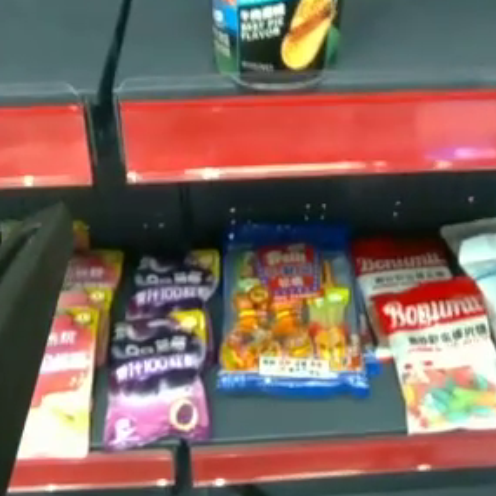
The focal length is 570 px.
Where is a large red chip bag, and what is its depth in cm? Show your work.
Position in the image: (434, 321)
Endpoints: (427, 283), (466, 429)
Size in pixels = √((466 − 427)² + (429 − 283)²) = 151 px
Physical size ≈ 16.6 cm
Distance = focal length × physical size / size in pixels = 570 × 16.6 / 151 = 62.7 cm
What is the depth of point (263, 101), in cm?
28.3
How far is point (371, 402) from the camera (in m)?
0.613
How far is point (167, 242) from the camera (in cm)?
75.7
